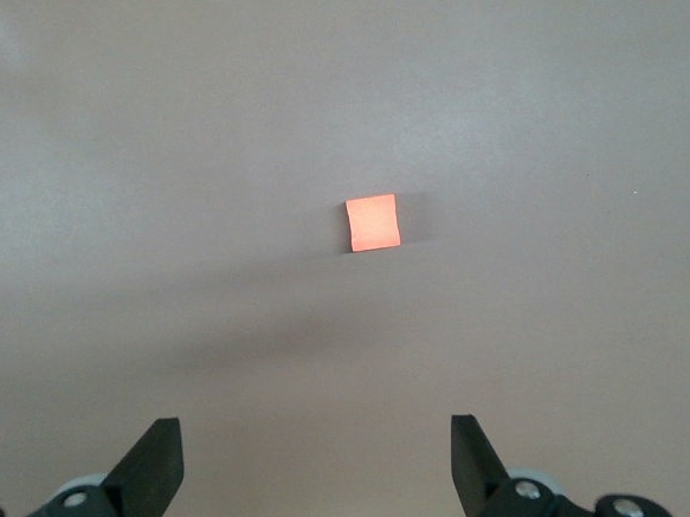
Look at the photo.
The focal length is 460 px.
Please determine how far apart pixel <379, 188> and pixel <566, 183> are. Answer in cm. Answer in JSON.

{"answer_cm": 25}

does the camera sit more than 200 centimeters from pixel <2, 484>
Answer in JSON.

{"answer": false}

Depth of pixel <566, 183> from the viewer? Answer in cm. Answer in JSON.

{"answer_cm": 60}

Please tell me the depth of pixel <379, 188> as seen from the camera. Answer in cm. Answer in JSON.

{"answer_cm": 61}

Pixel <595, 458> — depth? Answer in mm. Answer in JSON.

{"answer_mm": 657}

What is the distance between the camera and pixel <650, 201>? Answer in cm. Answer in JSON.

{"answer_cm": 60}

